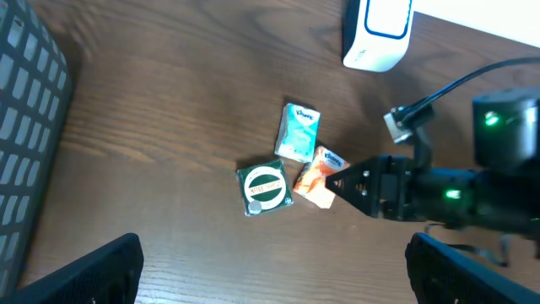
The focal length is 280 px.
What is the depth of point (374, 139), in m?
0.440
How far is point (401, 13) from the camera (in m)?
0.406
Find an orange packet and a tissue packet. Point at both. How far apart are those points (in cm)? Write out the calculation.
Orange packet: pixel (329, 164), depth ≈ 38.2 cm
Tissue packet: pixel (299, 127), depth ≈ 37.9 cm
Offset across the image ≈ 6.7 cm
Depth offset = 38.2 − 37.9 = 0.3 cm
Total distance = √(offset across the image² + depth offset²) = √(6.7² + 0.3²) = 6.7 cm
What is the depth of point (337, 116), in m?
0.434
